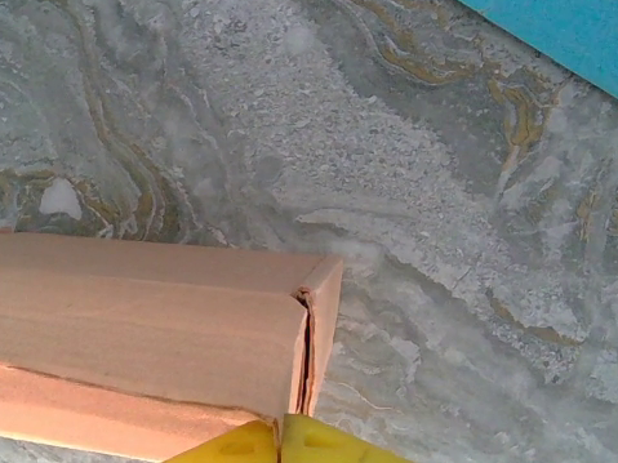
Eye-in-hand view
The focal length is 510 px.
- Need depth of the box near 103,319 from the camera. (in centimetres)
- 10.7 cm
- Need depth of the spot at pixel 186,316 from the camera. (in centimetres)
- 10.8 cm
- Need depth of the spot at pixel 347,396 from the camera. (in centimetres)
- 20.7 cm
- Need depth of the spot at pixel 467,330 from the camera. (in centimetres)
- 20.3 cm
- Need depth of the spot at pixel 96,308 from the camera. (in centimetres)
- 11.0 cm
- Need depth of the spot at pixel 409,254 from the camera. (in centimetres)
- 20.6 cm
